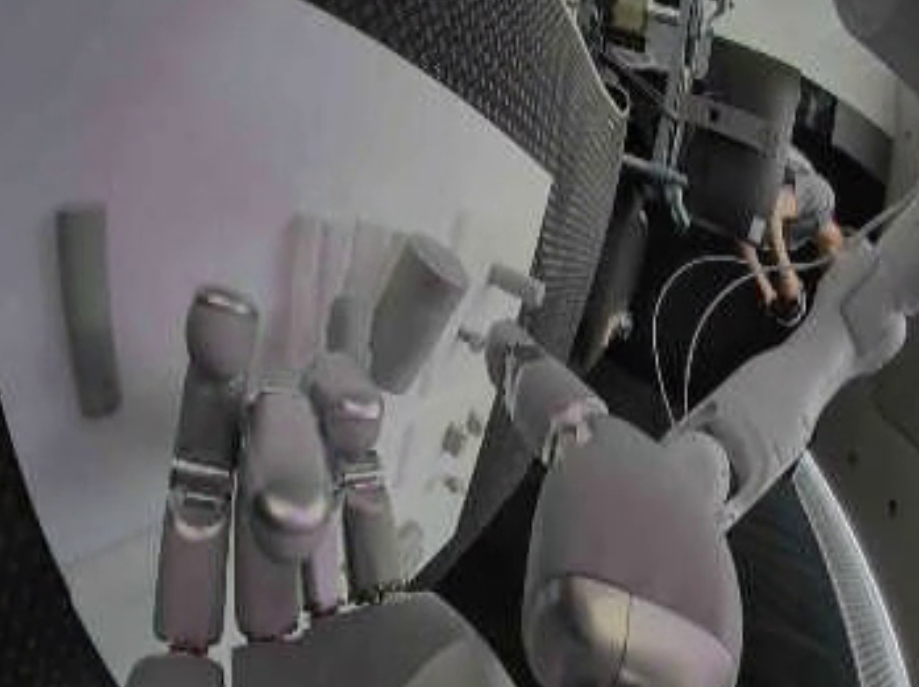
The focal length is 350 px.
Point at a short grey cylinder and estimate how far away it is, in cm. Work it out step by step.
Position in the image: (425, 288)
Edges: (380, 300), (441, 330)
Apparent span = sqrt((441 - 380)**2 + (330 - 300)**2) = 68 px
Physical span ~ 2.9 cm
Depth = focal length * physical span / apparent span = 350 * 2.9 / 68 = 14.9 cm
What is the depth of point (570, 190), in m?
0.36
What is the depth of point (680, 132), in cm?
82.3
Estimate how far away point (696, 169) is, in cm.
81.5
